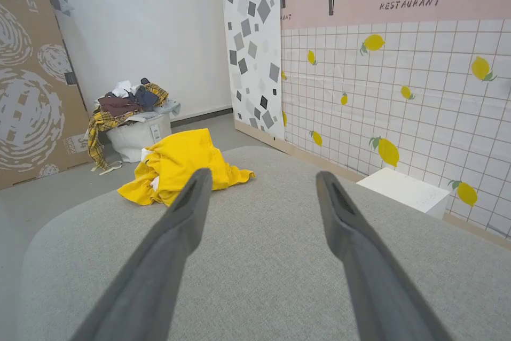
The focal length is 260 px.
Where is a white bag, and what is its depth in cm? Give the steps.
Pixel: (134, 137)
Opposite edges: (114, 148), (171, 132)
Apparent size = sqrt((171 - 114)**2 + (148 - 132)**2) = 59 px
Physical size ~ 33.6 cm
Distance from the camera = focal length * physical size / apparent size = 260 * 33.6 / 59 = 148.1 cm
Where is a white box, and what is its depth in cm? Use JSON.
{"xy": [421, 195], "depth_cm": 79.3}
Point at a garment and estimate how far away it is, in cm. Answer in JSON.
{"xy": [183, 153], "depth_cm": 46.2}
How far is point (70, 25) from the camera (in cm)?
147.5
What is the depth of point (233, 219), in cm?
39.6
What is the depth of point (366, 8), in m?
0.849
